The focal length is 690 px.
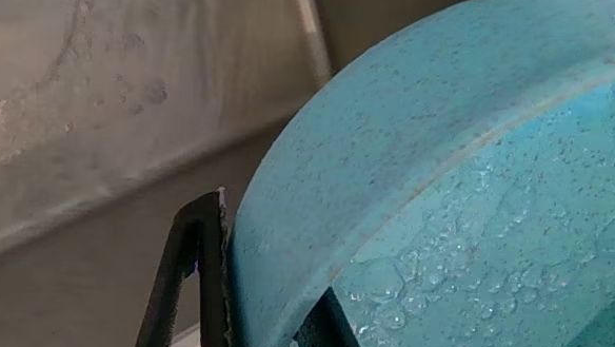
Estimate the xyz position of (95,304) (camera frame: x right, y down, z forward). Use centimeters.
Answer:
(-10.7, 6.5, 33.1)

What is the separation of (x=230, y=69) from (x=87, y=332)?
297 millimetres

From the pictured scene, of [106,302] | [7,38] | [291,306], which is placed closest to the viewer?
[291,306]

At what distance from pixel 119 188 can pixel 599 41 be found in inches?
16.71

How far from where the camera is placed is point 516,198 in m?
0.154

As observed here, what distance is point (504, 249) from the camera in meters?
0.159

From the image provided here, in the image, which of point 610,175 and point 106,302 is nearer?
point 610,175

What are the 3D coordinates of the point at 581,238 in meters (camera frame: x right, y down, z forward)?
(0.057, 0.015, 0.161)

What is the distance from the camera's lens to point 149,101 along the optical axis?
1.672ft

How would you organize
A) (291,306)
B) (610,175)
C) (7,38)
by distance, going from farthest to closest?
1. (7,38)
2. (610,175)
3. (291,306)

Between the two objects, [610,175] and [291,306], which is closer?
[291,306]

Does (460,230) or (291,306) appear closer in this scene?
(291,306)

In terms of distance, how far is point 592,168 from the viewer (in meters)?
0.153

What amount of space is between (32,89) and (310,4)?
0.229 meters

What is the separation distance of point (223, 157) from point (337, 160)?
43.6 centimetres

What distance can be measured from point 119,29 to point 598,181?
40.4 centimetres

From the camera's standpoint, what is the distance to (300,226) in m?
0.093

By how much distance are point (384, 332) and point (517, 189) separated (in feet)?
0.133

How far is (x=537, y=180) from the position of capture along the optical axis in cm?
15.3

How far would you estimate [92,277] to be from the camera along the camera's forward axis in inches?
14.10

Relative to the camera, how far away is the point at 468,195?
0.499 ft

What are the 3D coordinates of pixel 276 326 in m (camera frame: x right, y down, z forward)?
(-0.004, 0.019, 0.087)

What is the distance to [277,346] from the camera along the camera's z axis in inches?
3.45
